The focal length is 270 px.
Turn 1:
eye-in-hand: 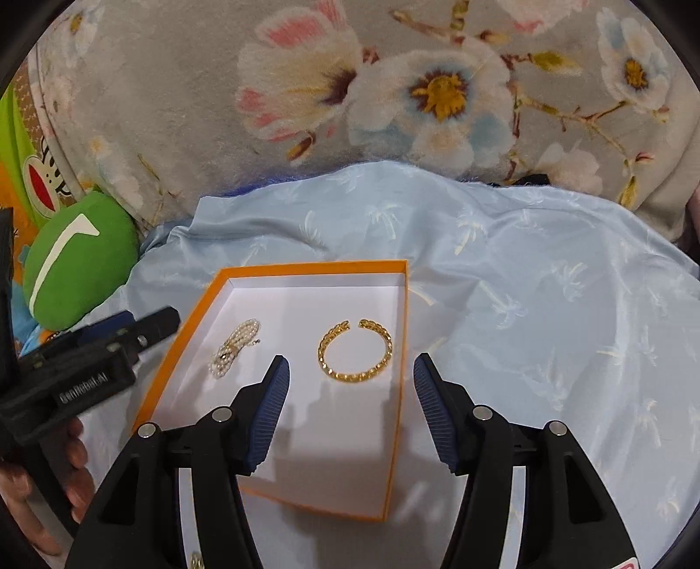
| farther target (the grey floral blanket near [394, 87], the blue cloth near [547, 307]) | the grey floral blanket |
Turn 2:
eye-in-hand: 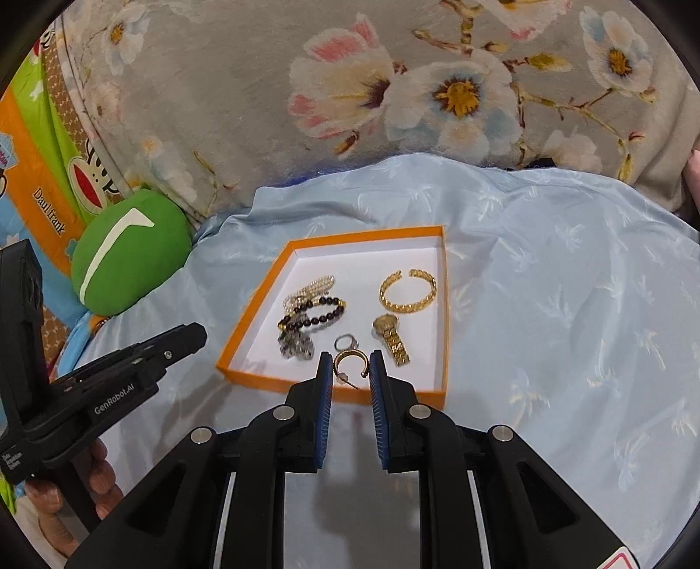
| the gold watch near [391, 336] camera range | 23.4 cm |
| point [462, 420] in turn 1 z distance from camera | 7.4 cm |
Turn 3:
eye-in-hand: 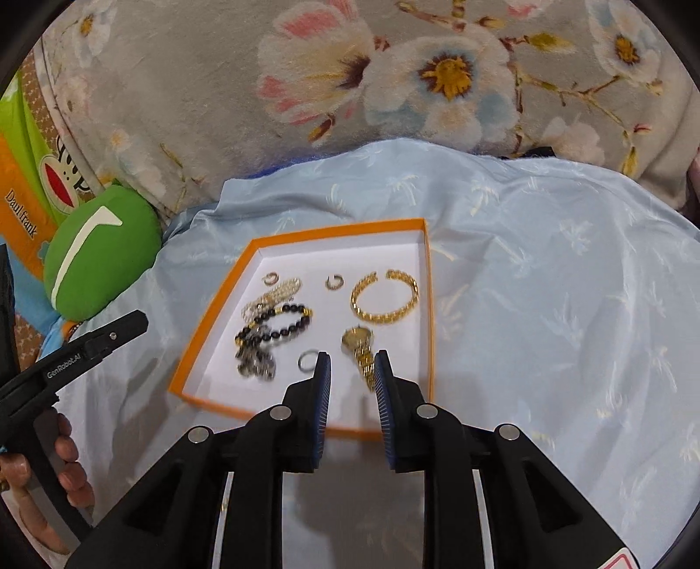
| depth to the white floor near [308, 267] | 29.5 cm |
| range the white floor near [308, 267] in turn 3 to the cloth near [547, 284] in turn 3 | 24.4 cm |
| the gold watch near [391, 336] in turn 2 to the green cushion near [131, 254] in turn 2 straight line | 57.1 cm |
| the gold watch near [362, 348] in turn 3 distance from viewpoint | 20.0 cm |
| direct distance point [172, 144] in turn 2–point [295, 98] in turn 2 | 28.7 cm |
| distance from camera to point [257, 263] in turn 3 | 32.0 cm |
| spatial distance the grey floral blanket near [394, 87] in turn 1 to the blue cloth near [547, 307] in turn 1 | 28.4 cm |
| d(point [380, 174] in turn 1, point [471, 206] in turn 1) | 11.8 cm |
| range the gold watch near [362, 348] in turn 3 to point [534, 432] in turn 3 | 13.9 cm |
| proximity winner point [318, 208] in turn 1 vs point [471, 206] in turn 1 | point [471, 206] in turn 1 |
